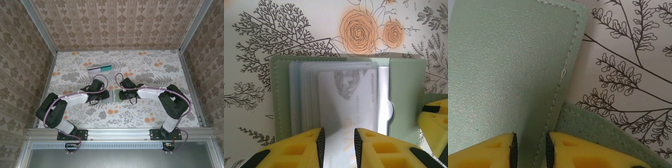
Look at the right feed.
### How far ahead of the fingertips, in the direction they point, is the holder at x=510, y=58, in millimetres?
18

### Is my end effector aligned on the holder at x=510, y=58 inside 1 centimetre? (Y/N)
N

